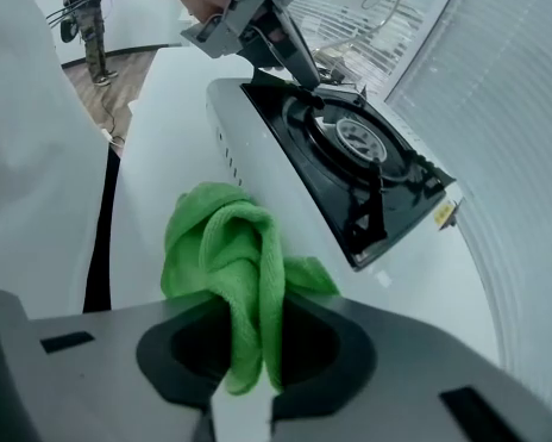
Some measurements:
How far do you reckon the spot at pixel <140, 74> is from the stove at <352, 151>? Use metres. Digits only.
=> 2.769
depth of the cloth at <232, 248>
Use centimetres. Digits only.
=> 10.3
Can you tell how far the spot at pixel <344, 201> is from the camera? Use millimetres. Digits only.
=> 135
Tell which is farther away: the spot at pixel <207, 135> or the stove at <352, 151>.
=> spot at pixel <207, 135>
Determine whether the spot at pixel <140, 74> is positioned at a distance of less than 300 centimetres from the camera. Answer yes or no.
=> Yes
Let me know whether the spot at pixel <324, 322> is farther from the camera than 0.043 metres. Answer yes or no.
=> Yes
